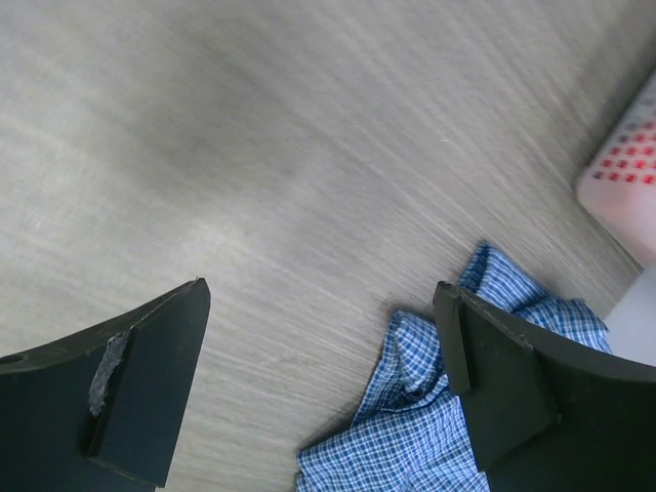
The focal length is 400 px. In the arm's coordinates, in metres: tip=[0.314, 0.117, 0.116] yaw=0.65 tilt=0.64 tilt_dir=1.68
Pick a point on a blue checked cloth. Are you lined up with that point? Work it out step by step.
Blue checked cloth: pixel (406, 440)
Where the gripper would land if lowered vertically: (262, 222)
Gap right in the image ≈ 0.090 m
Gap up in the image ≈ -0.164 m
Image right, in the arm's axes = (cos(yaw), sin(yaw)) = (cos(0.65), sin(0.65)) = (0.796, 0.605)
Image up, in the arm's axes = (-sin(yaw), cos(yaw)) = (-0.605, 0.796)
Move = gap right * image right + gap up * image up = 0.090 * (0.796, 0.605) + (-0.164) * (-0.605, 0.796) = (0.171, -0.076) m
Target = tip + move = (0.314, 0.117) + (0.171, -0.076) = (0.485, 0.041) m
Length of the move = sqrt(0.171^2 + (-0.076)^2) = 0.187 m
Lined up (within 0.02 m)? 0.187 >= 0.02, so no
